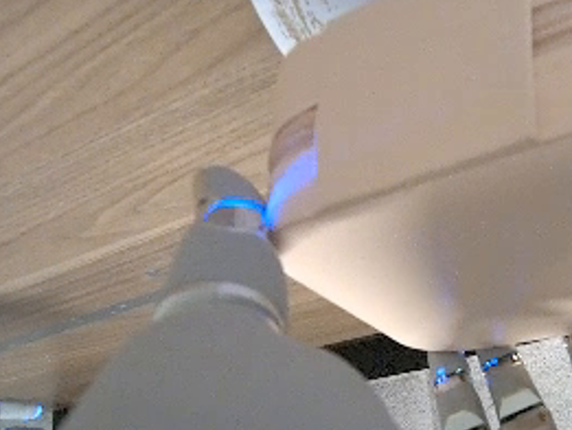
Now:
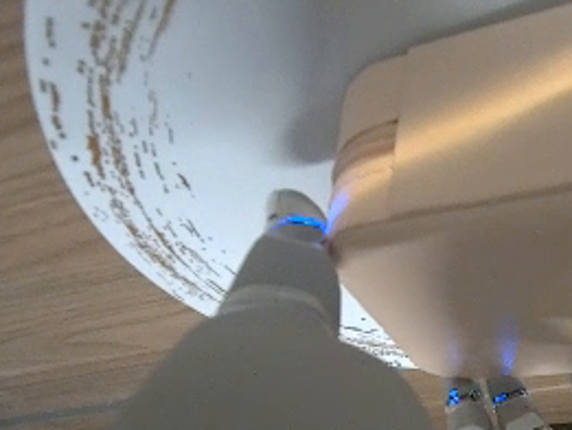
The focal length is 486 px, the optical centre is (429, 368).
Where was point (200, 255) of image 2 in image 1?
hidden
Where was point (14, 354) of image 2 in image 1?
[179, 198]
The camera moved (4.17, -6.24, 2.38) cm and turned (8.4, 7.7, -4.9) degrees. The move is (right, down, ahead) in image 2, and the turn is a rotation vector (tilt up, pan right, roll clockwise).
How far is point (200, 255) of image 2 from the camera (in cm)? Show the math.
Same point in image 1: hidden, so can't triangulate
Depth by eye ≈ 18.2 cm
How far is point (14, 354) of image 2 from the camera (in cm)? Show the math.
Same point in image 1: (179, 198)
Lens distortion: small, but non-square pixels can throw off triangulation
Depth by eye ≈ 27.6 cm
